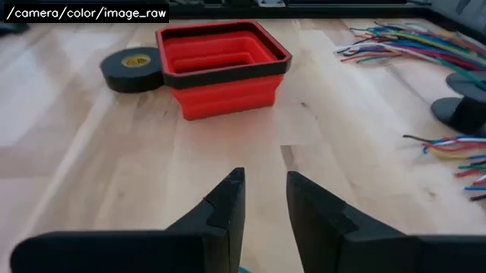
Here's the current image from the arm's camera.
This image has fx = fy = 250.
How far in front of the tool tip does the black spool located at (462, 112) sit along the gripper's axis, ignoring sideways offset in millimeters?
125
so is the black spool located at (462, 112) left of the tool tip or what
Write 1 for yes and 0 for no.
0
